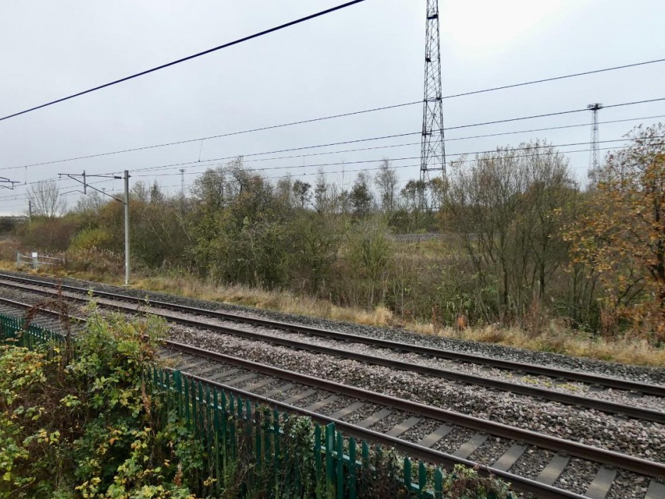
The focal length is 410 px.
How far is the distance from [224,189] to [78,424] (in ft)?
57.2

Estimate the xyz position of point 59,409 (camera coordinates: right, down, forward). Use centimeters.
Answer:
(-335, 196, 489)

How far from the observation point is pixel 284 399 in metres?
6.48

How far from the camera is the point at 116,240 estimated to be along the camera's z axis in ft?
84.3

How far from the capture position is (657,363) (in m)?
8.63

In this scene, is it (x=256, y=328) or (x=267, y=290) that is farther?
(x=267, y=290)

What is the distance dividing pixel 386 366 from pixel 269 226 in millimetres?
12406

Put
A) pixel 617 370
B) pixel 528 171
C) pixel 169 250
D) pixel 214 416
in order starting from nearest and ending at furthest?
1. pixel 214 416
2. pixel 617 370
3. pixel 528 171
4. pixel 169 250

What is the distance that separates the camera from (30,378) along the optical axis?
17.3ft

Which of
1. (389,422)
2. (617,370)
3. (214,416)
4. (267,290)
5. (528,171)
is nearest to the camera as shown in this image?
(214,416)

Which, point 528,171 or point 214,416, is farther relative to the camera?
point 528,171

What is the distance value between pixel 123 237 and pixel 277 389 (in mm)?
22756

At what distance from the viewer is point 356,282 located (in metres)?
17.9

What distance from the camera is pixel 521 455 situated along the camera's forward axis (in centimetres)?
496

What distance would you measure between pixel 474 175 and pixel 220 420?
1334 centimetres

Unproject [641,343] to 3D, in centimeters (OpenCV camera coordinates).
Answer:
(686, 209, 941)

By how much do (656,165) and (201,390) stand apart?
39.0 ft

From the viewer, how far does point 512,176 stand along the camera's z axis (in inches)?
577

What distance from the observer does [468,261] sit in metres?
15.9

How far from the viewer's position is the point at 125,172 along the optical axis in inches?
757

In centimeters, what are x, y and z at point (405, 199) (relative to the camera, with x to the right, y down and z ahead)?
(335, -230, 1900)

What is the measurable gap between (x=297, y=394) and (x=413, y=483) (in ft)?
11.2
